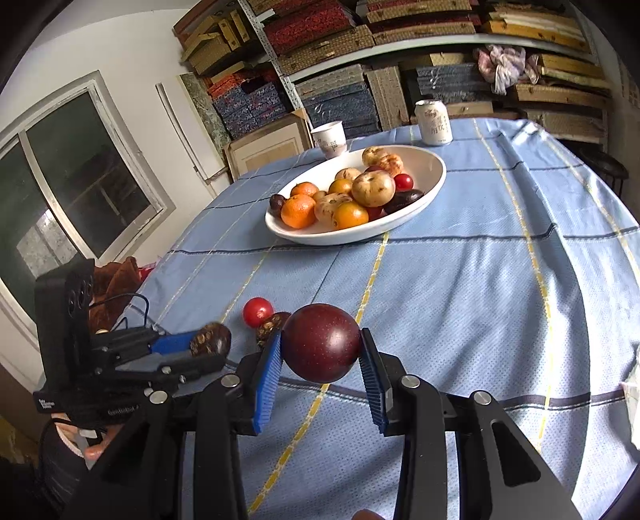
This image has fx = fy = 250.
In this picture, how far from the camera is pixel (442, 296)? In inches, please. Around 7.2 in
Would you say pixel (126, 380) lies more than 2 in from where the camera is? Yes
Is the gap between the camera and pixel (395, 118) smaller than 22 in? No
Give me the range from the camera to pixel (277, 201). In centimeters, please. Around 33.0 cm
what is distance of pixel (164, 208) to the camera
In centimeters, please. Around 128.6 cm
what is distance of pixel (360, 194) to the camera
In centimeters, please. Around 23.5 cm
